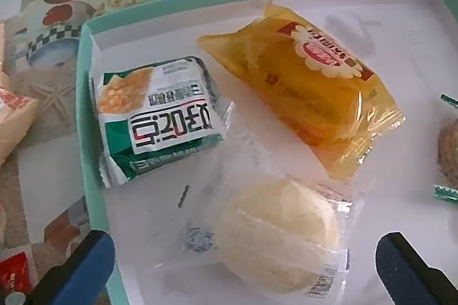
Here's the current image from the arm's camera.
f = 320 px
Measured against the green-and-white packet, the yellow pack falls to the right in the image.
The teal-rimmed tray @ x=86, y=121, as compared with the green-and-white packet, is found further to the left in the image.
